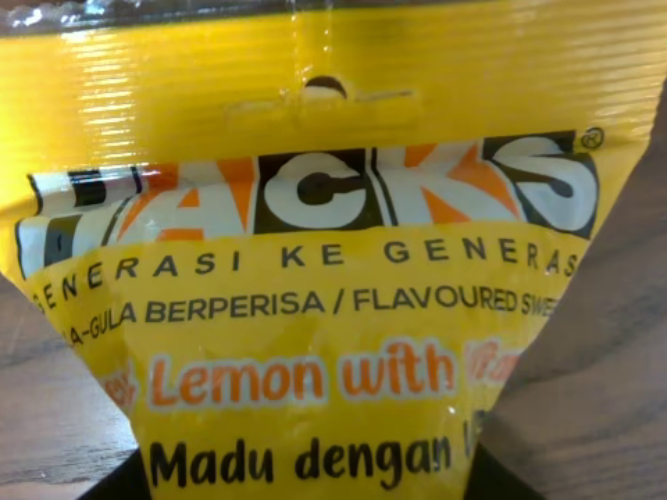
Operator: the camera and the surface at x=595, y=439 less than 0.05 m apart? (Y/N)
Robot: N
Operator: Compute the depth of the surface at x=103, y=429 in camera coordinates. Measure in m.
Robot: Somewhere near 0.107 m.
Operator: Which of these two is further from the camera: the surface at x=662, y=239, the surface at x=188, y=182?
Robot: The surface at x=662, y=239 is farther.
